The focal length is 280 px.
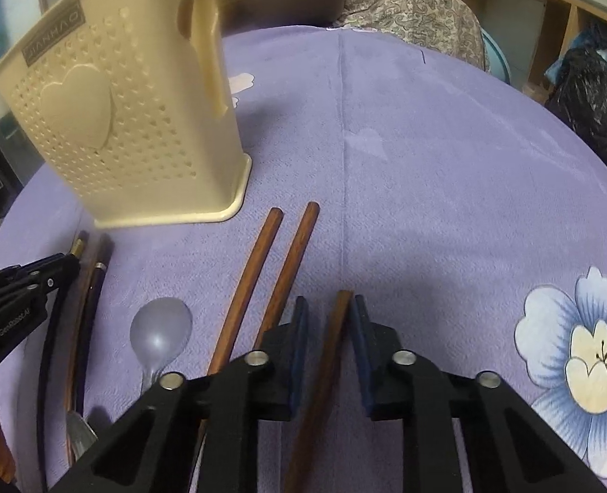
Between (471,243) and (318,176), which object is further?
(318,176)

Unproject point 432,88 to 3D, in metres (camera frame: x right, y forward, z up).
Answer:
(0.130, 0.237, 0.163)

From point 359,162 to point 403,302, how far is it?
0.334ft

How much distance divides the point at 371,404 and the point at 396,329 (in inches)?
2.40

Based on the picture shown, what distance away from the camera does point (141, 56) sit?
8.0 centimetres

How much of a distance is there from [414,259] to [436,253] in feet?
0.045

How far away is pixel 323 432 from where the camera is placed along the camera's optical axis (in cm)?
10.0

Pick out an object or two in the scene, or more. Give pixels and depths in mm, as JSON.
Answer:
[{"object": "holder", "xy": [121, 120], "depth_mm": 107}]

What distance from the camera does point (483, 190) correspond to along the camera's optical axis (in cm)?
15.9

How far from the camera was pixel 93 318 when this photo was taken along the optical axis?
0.455 ft

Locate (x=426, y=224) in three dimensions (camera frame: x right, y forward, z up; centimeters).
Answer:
(7.0, 15.0, 1.2)

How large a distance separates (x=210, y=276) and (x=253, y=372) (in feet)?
0.281

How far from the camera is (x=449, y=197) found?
0.158m

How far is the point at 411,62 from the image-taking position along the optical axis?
10.86 inches

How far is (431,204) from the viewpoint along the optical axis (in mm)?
157

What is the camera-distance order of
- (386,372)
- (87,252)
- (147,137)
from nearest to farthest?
(386,372), (147,137), (87,252)

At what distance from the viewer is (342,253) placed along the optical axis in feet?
0.482

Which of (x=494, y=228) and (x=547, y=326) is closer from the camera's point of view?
(x=547, y=326)
